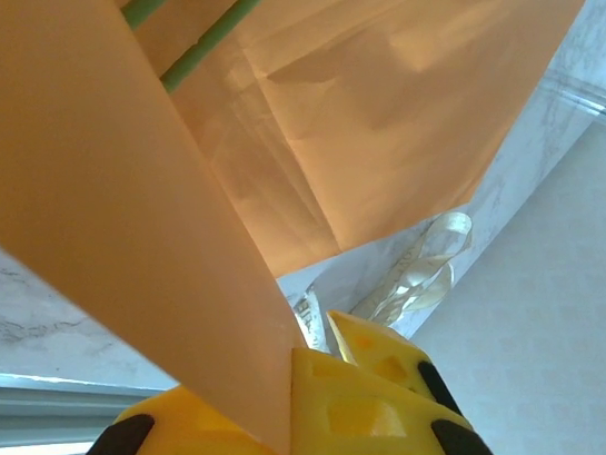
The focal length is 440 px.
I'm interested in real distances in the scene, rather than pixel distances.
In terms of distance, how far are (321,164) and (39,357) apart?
16.8 cm

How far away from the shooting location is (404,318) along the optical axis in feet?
1.990

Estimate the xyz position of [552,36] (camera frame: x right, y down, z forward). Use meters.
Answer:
(0.218, -0.167, 0.387)

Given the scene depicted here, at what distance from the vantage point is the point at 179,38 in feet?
0.480

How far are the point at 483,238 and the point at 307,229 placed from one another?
46.9 centimetres

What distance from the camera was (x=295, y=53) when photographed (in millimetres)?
189

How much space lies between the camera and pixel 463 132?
0.368 m

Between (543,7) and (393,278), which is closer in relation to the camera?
(543,7)

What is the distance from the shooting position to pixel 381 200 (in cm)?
33.3

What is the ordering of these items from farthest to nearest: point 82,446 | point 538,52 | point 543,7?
1. point 538,52
2. point 543,7
3. point 82,446

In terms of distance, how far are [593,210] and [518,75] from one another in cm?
47.7

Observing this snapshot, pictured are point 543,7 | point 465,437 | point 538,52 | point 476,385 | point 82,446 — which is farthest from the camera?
point 476,385

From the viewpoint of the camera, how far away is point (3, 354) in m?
0.168

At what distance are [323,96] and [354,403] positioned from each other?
0.172 meters

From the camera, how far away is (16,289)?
0.514 ft

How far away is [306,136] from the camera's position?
0.223m

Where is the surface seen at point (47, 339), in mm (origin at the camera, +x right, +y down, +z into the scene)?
(-109, 48, 180)

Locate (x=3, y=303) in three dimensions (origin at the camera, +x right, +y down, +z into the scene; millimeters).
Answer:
(-111, 28, 156)

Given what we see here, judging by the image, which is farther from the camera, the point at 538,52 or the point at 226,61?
the point at 538,52

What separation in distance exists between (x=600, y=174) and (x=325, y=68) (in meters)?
0.747

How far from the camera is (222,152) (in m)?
0.191

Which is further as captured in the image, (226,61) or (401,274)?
(401,274)

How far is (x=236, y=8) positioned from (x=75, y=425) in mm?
223
